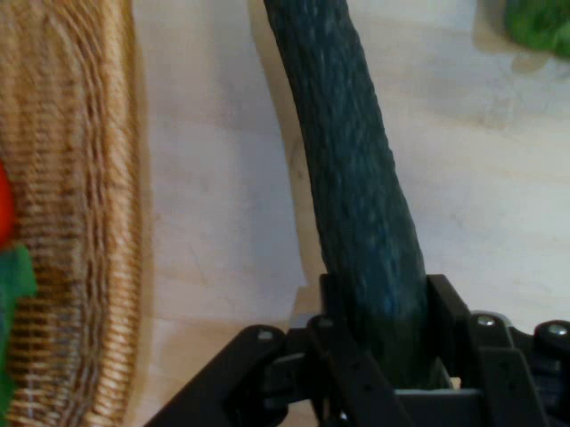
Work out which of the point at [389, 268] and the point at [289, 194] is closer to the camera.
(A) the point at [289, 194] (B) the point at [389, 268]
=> (B)
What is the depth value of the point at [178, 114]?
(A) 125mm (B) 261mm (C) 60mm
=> (B)
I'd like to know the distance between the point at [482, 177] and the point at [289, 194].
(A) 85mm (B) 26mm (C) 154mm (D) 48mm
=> (A)
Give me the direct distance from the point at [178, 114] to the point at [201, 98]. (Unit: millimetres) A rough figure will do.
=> 14mm
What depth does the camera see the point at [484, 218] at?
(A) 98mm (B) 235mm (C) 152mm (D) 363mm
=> (B)
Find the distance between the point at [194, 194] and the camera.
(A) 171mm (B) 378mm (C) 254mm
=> (C)
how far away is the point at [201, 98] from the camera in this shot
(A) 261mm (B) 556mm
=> (A)
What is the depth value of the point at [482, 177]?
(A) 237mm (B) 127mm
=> (A)
